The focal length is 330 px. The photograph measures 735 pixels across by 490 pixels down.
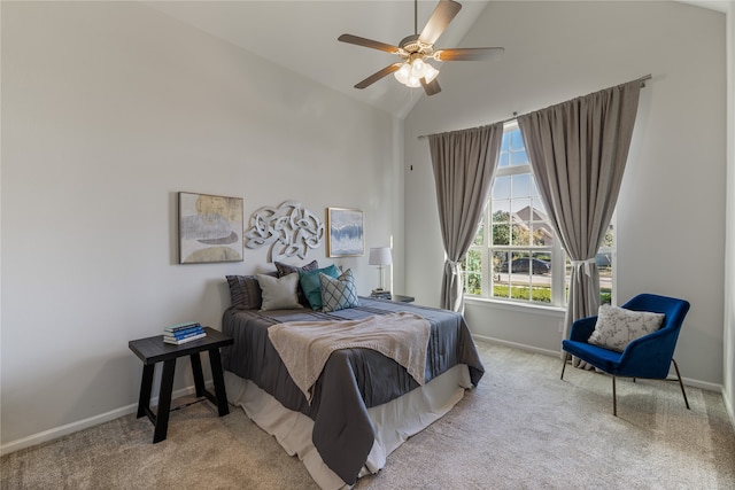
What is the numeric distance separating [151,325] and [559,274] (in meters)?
4.13

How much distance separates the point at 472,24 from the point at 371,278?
11.8ft

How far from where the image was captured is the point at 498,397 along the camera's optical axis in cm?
279

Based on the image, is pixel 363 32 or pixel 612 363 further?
pixel 363 32

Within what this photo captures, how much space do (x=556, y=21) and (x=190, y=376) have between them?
5.21m

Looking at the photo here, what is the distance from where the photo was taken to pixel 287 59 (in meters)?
3.55

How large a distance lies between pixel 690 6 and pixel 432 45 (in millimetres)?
2565

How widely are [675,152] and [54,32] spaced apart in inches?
197

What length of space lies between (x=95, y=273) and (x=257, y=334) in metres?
1.25

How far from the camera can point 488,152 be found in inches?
161

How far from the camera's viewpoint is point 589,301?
11.0 ft

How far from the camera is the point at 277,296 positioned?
10.0 feet

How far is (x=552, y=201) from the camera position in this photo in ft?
11.7

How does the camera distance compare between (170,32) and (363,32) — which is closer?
(170,32)

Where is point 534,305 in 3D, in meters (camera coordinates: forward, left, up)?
(3.94, -1.98, -0.72)

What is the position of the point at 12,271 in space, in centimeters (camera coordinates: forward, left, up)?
(212, 228, -17)

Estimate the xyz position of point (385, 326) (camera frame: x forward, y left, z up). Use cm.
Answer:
(249, -13, -61)

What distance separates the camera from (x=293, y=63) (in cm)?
362

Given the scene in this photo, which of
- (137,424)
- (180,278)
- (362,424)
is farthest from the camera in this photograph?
(180,278)

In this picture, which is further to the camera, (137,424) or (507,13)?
(507,13)

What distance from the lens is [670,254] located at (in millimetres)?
3027

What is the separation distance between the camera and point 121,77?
2561 mm

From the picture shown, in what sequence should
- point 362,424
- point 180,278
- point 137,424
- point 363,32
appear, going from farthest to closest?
1. point 363,32
2. point 180,278
3. point 137,424
4. point 362,424
